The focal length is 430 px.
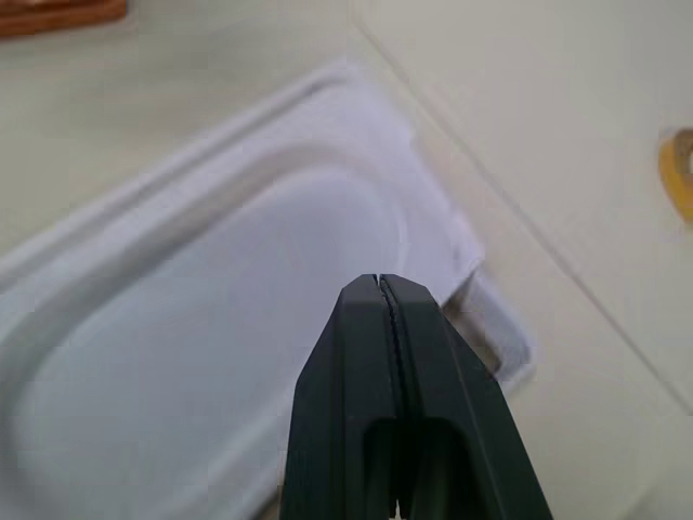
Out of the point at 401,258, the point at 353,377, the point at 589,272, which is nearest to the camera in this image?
the point at 353,377

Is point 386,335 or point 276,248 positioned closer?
point 386,335

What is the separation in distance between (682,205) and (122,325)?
11.78 inches

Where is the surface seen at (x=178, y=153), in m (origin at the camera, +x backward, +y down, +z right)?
(-0.165, -0.041, -0.063)

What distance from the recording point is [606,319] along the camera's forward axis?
0.655 ft

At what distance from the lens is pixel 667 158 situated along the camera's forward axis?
0.267 metres

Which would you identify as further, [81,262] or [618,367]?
[618,367]

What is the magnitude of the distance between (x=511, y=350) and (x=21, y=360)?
15.8 cm

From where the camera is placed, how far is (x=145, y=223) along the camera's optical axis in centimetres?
14.5

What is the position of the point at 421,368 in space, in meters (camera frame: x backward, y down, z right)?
(-0.062, 0.016, 0.012)

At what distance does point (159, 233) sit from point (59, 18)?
0.393 feet

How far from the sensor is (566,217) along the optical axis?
22.6 cm

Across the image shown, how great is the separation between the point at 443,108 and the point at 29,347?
0.720ft

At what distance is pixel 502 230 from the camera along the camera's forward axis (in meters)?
0.207

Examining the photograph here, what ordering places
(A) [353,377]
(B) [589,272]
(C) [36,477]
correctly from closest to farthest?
1. (A) [353,377]
2. (C) [36,477]
3. (B) [589,272]

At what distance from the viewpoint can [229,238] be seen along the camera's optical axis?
5.50 inches

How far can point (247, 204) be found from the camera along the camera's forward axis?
0.146 metres

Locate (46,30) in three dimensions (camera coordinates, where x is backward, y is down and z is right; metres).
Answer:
(-0.186, -0.101, -0.130)

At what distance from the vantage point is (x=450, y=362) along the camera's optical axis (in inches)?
2.55

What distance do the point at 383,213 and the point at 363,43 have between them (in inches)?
5.61

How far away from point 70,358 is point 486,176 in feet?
0.651

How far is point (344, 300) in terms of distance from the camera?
0.078m

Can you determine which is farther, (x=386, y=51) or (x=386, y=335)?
(x=386, y=51)
